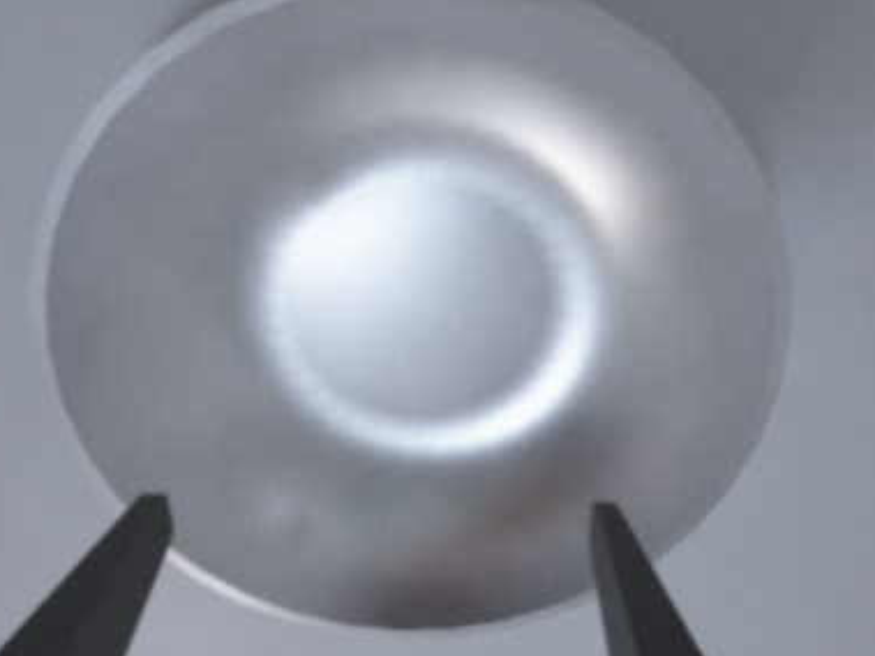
Point column 188, row 49: left or right of the hand?
=> Left
Along the approach axis only, how far from the fingertips to the bowl at column 409, row 296?
=> 7.6 cm
How far forward along the gripper's pointing direction does point column 188, row 49 sit relative to the gripper's fingertips?
=> 4.7 cm
